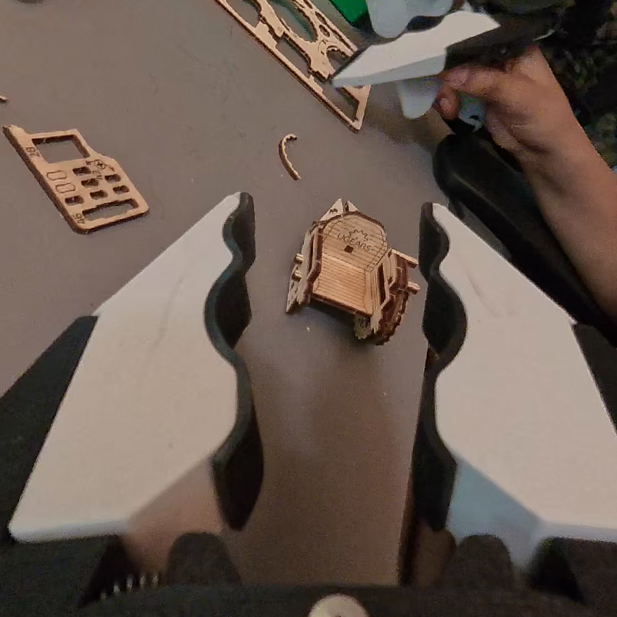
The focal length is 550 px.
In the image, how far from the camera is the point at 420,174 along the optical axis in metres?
0.38

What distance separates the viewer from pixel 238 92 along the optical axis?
0.26 meters

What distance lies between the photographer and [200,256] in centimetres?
10.9

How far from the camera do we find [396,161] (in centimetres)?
36.2

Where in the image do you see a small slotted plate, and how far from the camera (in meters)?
[78,178], 0.170 meters

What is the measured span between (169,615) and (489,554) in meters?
0.03

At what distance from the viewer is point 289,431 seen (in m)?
0.19

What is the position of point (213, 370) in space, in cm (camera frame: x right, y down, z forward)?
(-1.4, 0.8, 8.5)

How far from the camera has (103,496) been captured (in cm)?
7.0

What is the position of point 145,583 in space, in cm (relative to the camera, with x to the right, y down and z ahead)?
(-1.9, 3.2, 7.1)

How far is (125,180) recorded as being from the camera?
18.3 cm

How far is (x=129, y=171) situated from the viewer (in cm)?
19.0
